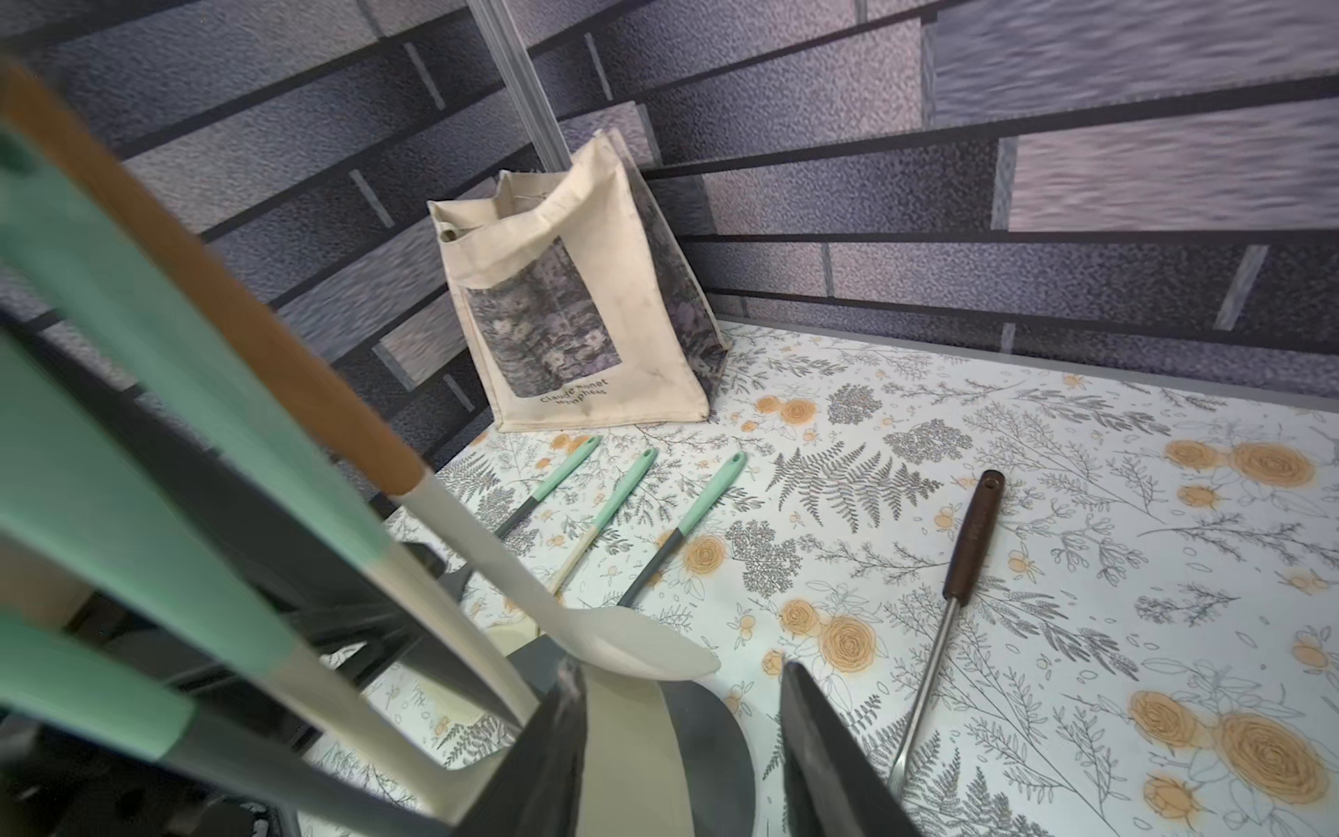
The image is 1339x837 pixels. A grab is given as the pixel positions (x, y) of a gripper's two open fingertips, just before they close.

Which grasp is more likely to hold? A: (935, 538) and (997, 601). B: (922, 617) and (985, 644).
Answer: A

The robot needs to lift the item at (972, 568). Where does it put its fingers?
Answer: [[933, 570], [994, 593]]

